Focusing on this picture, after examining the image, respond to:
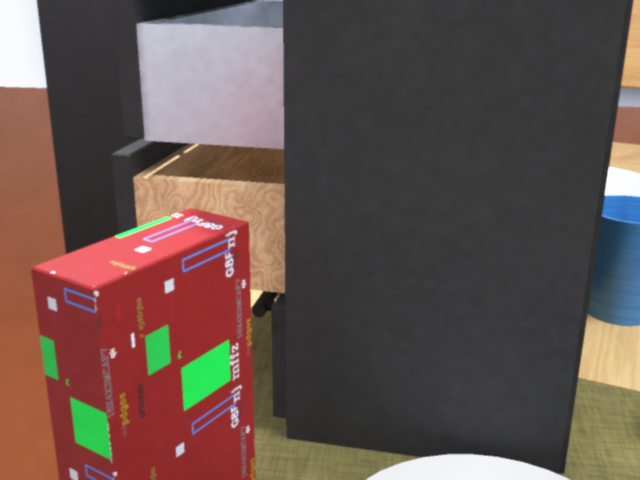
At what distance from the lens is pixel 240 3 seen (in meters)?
0.60

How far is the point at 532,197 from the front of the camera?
40.3 centimetres

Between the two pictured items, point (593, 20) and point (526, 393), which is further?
point (526, 393)

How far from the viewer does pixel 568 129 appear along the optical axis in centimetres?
38.7

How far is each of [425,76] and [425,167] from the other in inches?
1.90

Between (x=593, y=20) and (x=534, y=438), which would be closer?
(x=593, y=20)

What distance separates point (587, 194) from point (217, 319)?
20.0 cm

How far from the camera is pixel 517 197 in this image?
405 mm

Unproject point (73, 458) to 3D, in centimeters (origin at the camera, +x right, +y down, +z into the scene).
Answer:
(-10.6, 9.4, 33.0)

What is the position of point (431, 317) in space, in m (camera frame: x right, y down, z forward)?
(0.064, 0.044, 0.439)

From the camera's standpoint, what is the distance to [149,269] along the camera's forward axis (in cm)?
31.0

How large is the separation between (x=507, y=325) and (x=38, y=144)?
12.395 feet

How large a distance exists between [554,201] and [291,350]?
17.8 centimetres

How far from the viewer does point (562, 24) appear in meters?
0.37

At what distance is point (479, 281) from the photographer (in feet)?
1.40

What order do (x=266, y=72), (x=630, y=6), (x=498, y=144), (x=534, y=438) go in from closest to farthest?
(x=630, y=6), (x=498, y=144), (x=266, y=72), (x=534, y=438)

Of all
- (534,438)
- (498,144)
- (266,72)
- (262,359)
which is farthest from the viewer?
(262,359)

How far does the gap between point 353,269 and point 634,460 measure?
0.704ft

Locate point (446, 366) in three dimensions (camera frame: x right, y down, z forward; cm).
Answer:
(7.4, 7.4, 44.8)

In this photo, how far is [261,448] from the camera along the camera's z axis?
1.578ft

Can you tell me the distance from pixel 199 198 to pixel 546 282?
0.674 feet

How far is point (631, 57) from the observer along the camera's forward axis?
1903 millimetres

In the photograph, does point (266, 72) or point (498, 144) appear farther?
point (266, 72)
